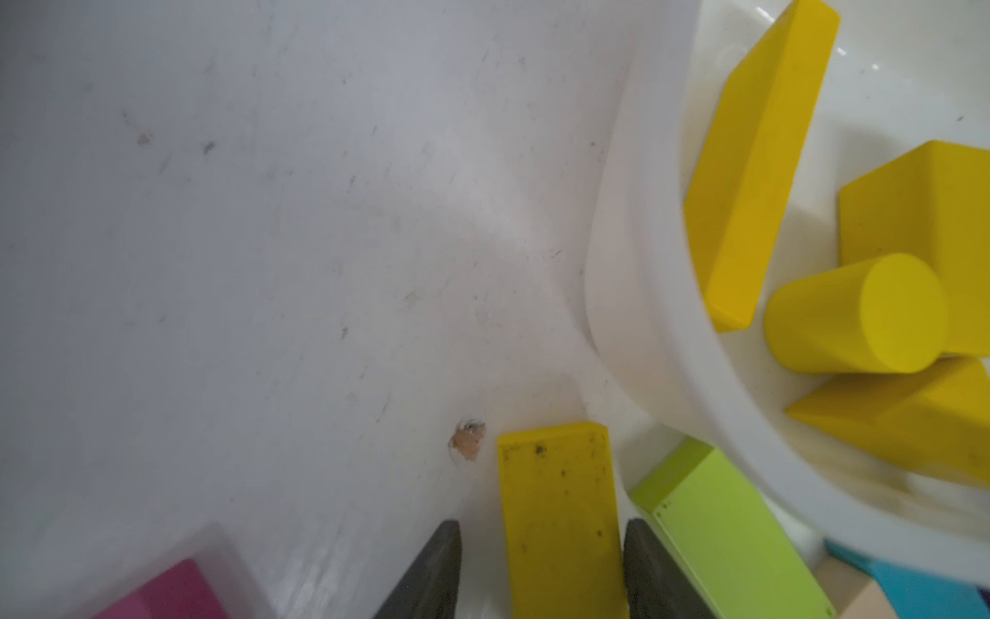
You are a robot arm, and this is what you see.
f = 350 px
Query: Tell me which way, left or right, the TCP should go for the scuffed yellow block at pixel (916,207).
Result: right
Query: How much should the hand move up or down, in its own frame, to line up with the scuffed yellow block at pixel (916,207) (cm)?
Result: up by 7.2 cm
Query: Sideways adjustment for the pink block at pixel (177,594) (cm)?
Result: left by 8.0 cm
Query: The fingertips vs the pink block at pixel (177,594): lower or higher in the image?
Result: higher
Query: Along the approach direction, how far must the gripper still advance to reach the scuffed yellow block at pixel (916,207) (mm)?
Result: roughly 49 mm
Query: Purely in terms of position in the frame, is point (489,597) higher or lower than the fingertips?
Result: lower
